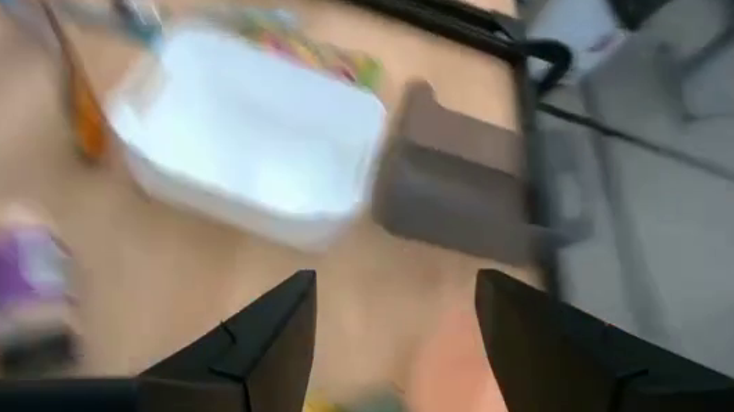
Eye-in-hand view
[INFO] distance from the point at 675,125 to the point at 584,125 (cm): 73.2
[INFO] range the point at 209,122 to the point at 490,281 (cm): 38.3
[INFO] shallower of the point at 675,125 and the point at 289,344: point at 289,344
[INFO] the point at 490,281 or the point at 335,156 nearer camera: point at 490,281
